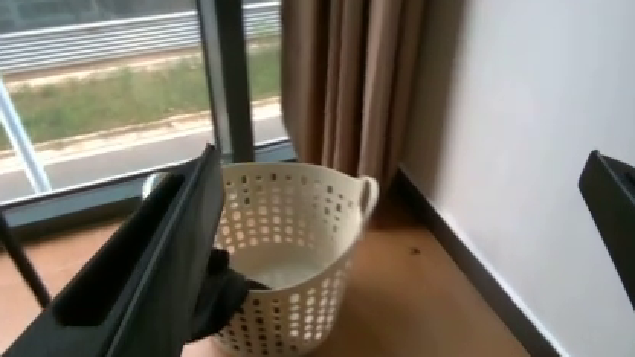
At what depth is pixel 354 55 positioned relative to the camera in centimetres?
113.9

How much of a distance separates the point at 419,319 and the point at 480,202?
0.315m

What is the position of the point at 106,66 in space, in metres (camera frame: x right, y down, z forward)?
(-0.507, -0.270, 1.254)

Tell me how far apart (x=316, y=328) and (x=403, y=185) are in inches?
21.96

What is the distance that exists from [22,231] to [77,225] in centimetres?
12.3

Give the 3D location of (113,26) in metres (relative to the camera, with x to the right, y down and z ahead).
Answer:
(-0.471, -0.354, 1.212)

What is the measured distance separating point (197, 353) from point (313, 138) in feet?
1.955

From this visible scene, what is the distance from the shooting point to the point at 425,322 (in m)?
1.140

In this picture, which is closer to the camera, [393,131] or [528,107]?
[528,107]

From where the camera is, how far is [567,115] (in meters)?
0.812

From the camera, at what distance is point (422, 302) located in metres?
1.185

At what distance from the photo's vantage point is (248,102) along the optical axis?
1.264 m

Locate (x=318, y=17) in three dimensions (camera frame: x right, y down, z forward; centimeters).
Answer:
(0.6, -36.3, 113.0)

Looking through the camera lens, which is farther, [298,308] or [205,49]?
[205,49]

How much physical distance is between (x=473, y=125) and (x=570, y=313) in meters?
0.438

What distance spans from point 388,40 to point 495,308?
682mm

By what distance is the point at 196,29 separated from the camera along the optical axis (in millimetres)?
1285

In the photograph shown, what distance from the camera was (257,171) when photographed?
1156mm

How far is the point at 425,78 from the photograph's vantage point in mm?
1183

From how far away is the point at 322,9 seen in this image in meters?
1.126
